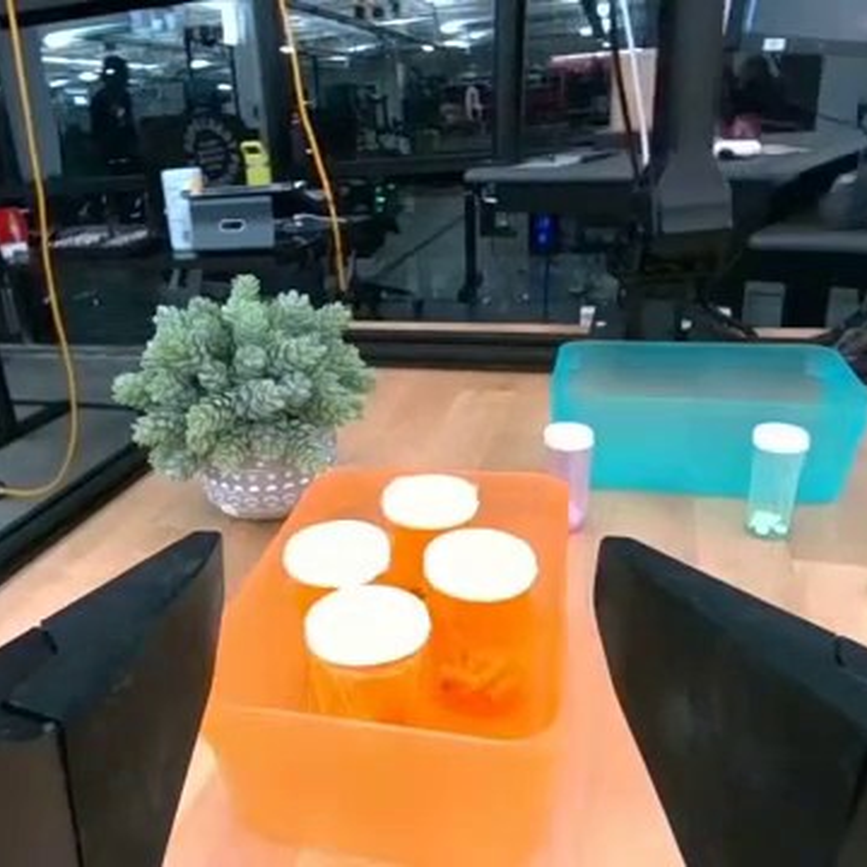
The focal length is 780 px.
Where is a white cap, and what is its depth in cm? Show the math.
Location: (367, 622)
Edge pixels: (304, 626), (429, 626)
Apparent size = 429 - 304 = 125 px
Real size ≈ 4.6 cm
Depth = focal length · real size / apparent size = 780 · 4.6 / 125 = 28.7 cm
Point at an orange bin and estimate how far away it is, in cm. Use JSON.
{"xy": [425, 793], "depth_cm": 24.7}
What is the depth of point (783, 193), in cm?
102.1
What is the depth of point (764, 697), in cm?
6.9
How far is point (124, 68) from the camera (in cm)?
340.3
